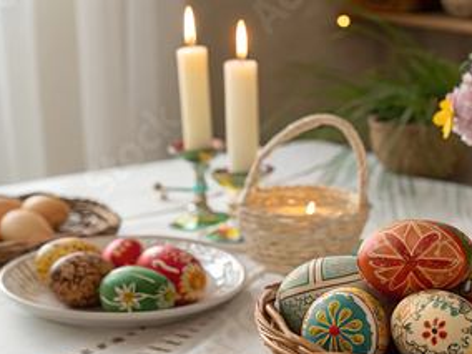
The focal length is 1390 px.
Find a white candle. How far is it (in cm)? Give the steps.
Position in the image: (241, 107)
Endpoints: (241, 20), (241, 172)
Size in the image = 172 - 20 = 152 px
Real size ~ 14.0 cm
Distance from the camera = focal length * real size / size in the image = 1390 * 14.0 / 152 = 128.0 cm
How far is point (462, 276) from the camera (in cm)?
92.5
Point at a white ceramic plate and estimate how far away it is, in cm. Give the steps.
Position in the image: (57, 309)
Endpoints: (4, 293), (243, 280)
Size in the image = sqrt((243 - 4)**2 + (293 - 280)**2) = 239 px
Real size ~ 19.2 cm
Distance from the camera = focal length * real size / size in the image = 1390 * 19.2 / 239 = 111.7 cm
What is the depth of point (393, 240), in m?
0.928
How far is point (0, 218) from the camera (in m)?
1.257
